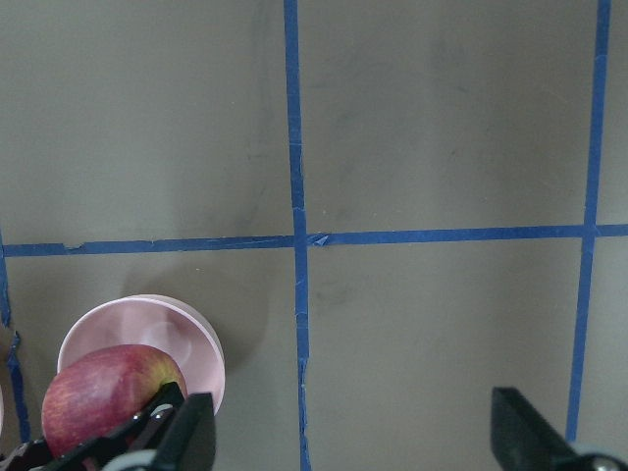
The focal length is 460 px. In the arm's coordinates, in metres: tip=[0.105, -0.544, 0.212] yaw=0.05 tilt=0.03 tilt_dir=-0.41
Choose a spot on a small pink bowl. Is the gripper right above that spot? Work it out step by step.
Small pink bowl: at (158, 321)
Spot straight below the gripper: (326, 278)
Offset right in the picture ≈ -0.138 m
Offset up in the picture ≈ -0.033 m
Picture right, in the arm's axes = (cos(yaw), sin(yaw)) = (cos(0.05), sin(0.05)) = (0.999, 0.050)
Picture up, in the arm's axes = (-sin(yaw), cos(yaw)) = (-0.050, 0.999)
Move = offset right × picture right + offset up × picture up = -0.138 × (0.999, 0.050) + (-0.033) × (-0.050, 0.999) = (-0.136, -0.040) m
Goal = tip + move = (0.105, -0.544) + (-0.136, -0.040) = (-0.031, -0.584) m
Length of the move = √((-0.136)² + (-0.040)²) = 0.142 m
Lined up (within 0.02 m)? 0.142 ≥ 0.02, so no
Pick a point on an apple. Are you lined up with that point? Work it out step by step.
Apple: at (94, 394)
Spot straight below the gripper: (326, 278)
Offset right in the picture ≈ -0.139 m
Offset up in the picture ≈ -0.042 m
Picture right, in the arm's axes = (cos(yaw), sin(yaw)) = (cos(0.05), sin(0.05)) = (0.999, 0.050)
Picture up, in the arm's axes = (-sin(yaw), cos(yaw)) = (-0.050, 0.999)
Move = offset right × picture right + offset up × picture up = -0.139 × (0.999, 0.050) + (-0.042) × (-0.050, 0.999) = (-0.137, -0.049) m
Goal = tip + move = (0.105, -0.544) + (-0.137, -0.049) = (-0.032, -0.593) m
Length of the move = √((-0.137)² + (-0.049)²) = 0.145 m
Lined up (within 0.02 m)? 0.145 ≥ 0.02, so no
